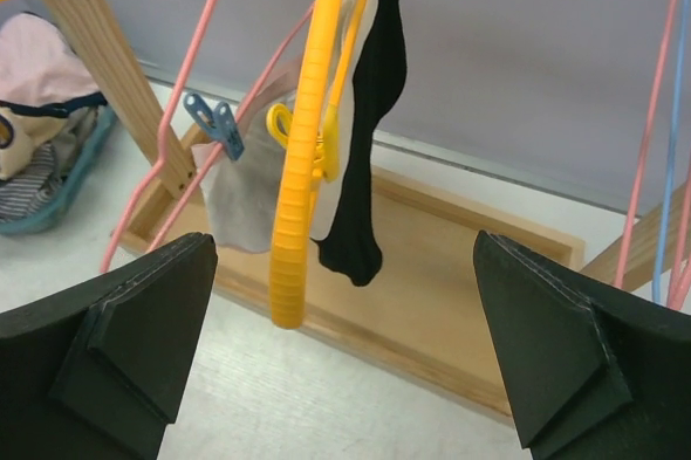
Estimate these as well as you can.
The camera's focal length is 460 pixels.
(1) Report fingertip-to-blue clip range. I need it in millimeters. A rough figure will do.
Solution: About 170 mm
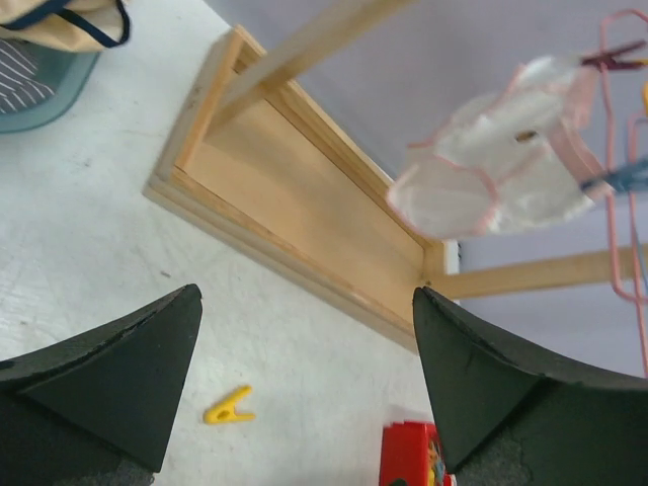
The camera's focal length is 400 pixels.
(2) Report fingertip-to-blue clip range. I need it in millimeters. A rough figure will do.
Solution: About 293 mm
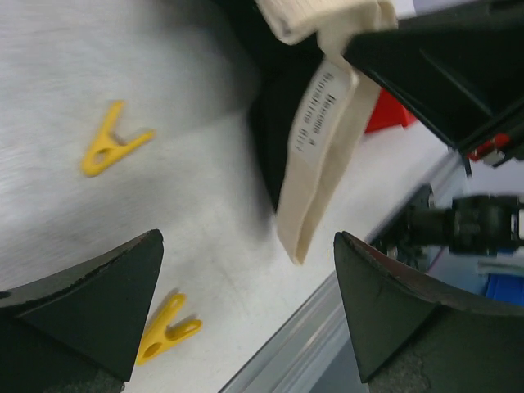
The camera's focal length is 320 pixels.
(3) Report fingertip-to-yellow plastic clip located at (110, 143) range. I need it in millimeters. A rough figure will do.
Solution: About 142 mm
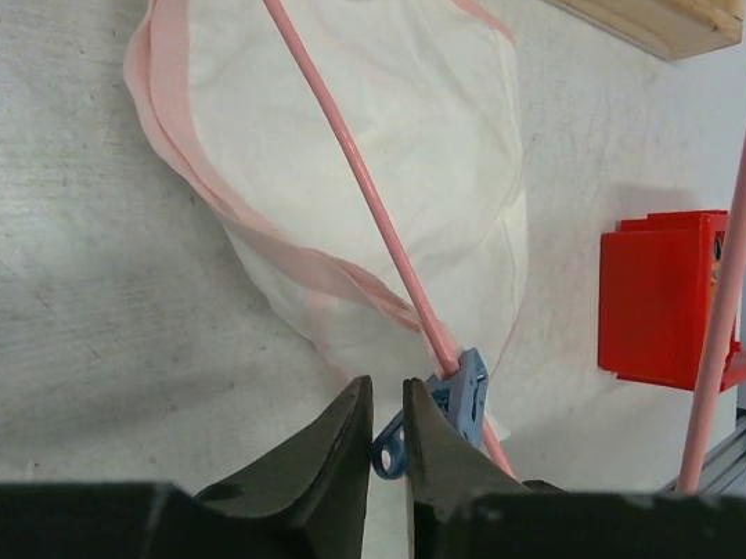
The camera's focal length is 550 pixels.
(4) Report fingertip-to-wooden rack located at (660, 15) range. I need it in millimeters. A rough figure will do.
Solution: About 340 mm
